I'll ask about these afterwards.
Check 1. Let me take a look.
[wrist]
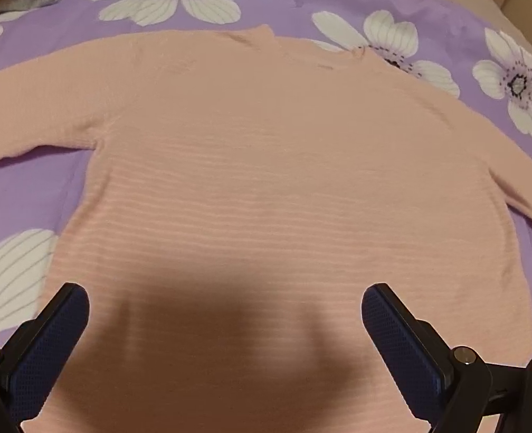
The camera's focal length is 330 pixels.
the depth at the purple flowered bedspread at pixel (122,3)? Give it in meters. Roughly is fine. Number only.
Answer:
0.31
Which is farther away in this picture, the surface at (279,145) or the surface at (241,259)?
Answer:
surface at (279,145)
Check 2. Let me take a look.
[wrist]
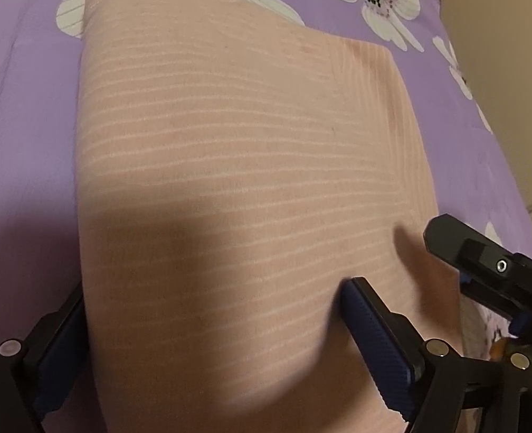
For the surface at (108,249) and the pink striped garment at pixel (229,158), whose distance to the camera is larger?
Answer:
pink striped garment at pixel (229,158)
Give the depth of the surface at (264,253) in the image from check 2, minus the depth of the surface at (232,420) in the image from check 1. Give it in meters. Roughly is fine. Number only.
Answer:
-0.05
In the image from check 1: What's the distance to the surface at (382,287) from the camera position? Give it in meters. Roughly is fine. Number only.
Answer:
0.11
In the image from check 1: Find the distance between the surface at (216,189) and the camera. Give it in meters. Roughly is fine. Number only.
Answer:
0.21
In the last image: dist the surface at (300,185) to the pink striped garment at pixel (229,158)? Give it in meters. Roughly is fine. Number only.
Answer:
0.03
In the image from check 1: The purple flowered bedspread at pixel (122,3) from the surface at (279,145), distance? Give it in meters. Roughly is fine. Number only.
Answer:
0.28
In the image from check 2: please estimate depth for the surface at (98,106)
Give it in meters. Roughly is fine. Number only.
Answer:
0.09
